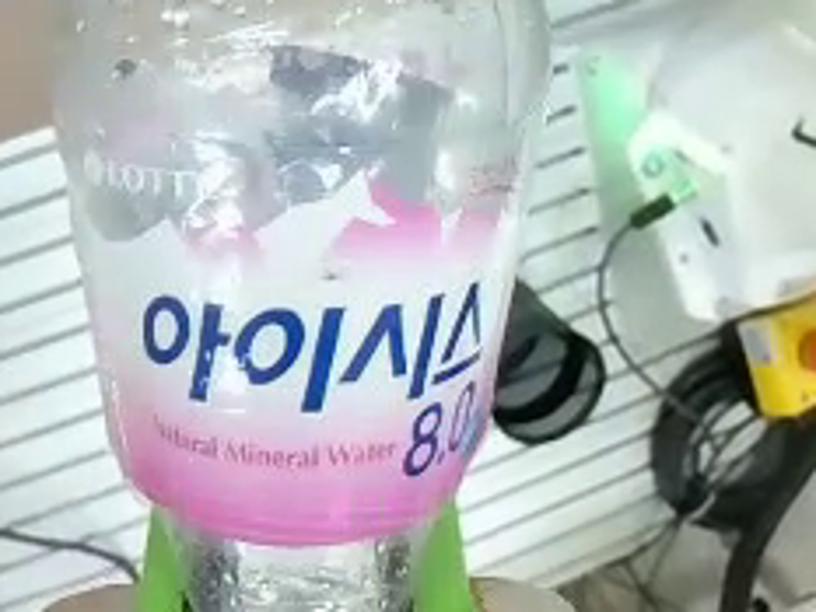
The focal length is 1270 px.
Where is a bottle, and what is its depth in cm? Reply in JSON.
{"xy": [306, 64], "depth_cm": 9.8}
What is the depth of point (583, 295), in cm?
86.3
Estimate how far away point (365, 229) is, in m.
0.101
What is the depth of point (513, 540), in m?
0.918
